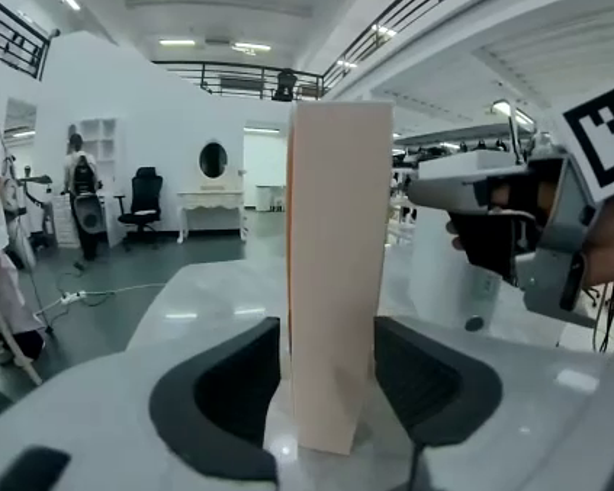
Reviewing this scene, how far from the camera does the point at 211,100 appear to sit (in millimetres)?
2931

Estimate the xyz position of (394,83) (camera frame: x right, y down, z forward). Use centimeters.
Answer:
(114.8, -213.7, 228.6)

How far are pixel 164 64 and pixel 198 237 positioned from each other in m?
4.14

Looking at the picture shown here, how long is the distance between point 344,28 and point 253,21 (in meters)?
2.98

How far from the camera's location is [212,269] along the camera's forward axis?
629mm

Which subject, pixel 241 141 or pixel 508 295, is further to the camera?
pixel 241 141

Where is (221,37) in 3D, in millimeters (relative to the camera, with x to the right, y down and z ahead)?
(-3015, -6630, 5031)

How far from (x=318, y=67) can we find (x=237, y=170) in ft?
17.06

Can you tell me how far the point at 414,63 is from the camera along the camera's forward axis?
171.0 centimetres

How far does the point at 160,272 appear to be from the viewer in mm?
2142

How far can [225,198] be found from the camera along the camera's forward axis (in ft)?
10.25

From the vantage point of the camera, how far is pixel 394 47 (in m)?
1.80

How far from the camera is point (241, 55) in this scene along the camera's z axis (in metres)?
5.89

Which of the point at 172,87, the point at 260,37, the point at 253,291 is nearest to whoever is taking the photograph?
the point at 253,291

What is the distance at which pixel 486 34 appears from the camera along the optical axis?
36.37 inches

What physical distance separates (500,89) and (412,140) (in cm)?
181.5

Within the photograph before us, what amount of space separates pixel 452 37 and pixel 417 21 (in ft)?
1.63

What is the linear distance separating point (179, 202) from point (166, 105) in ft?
5.20

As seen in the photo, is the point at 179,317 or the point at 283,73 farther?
the point at 283,73

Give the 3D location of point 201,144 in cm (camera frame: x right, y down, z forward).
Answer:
(-170.6, -153.6, 307.1)

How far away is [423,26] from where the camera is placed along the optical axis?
1.34 metres

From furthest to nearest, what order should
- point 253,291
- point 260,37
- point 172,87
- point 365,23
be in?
point 260,37 → point 365,23 → point 172,87 → point 253,291

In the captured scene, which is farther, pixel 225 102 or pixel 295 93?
pixel 295 93
